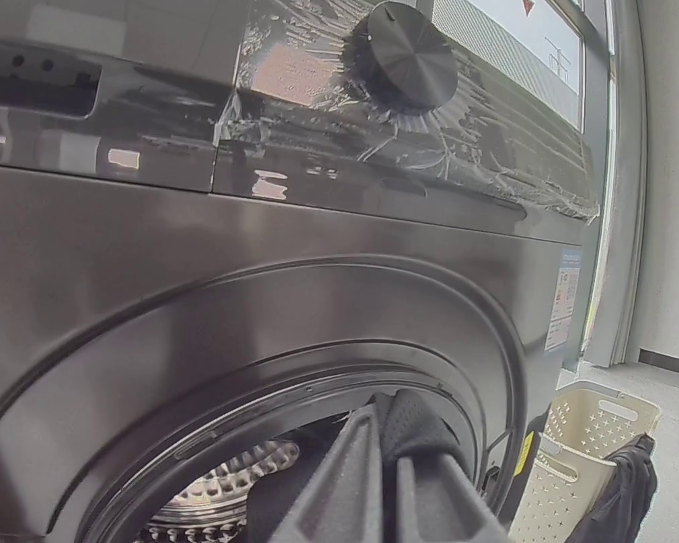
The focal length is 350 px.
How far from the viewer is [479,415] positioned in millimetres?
283

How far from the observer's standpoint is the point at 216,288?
14.3 cm

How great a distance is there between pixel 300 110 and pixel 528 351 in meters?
0.287

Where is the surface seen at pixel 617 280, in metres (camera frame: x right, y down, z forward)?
(1.534, 0.096, 1.605)

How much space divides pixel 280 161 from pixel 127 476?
0.157m

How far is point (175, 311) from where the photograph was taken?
0.138m

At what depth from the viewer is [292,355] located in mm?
174

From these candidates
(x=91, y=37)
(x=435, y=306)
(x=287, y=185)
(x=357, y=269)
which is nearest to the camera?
(x=91, y=37)

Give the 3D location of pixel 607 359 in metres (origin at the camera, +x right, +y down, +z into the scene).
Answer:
(1.530, 0.563, 1.690)

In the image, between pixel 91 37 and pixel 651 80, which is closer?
pixel 91 37

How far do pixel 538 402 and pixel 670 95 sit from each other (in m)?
2.362

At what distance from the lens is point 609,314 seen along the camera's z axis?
5.439 ft

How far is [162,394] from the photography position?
0.144 m

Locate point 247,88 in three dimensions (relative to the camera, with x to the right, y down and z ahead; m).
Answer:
(-0.035, -0.066, 0.117)

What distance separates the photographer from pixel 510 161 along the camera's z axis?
214 mm

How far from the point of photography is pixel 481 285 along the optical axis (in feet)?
0.754

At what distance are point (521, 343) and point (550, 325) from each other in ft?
0.182

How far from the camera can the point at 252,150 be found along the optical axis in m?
0.131

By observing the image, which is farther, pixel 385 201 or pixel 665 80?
pixel 665 80

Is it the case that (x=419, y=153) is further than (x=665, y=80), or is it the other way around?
(x=665, y=80)

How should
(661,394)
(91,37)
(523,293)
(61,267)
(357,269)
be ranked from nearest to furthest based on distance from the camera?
(91,37) → (61,267) → (357,269) → (523,293) → (661,394)

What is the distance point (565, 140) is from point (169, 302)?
34.0cm

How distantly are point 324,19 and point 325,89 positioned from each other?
0.037 m
